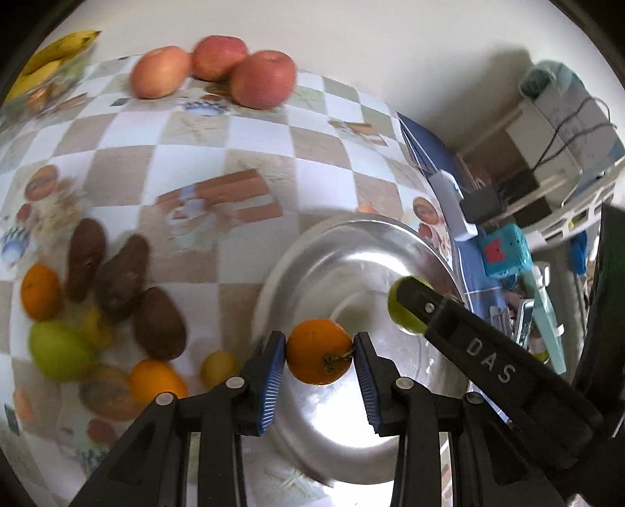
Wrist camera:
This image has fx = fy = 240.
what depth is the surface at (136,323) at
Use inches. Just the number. 4.1
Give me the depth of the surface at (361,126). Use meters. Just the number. 0.306
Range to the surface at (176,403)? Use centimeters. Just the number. 6.3
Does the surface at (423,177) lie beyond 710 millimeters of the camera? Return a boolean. False
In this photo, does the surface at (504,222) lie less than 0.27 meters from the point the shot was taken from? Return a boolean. False
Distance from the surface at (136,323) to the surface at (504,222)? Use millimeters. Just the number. 649
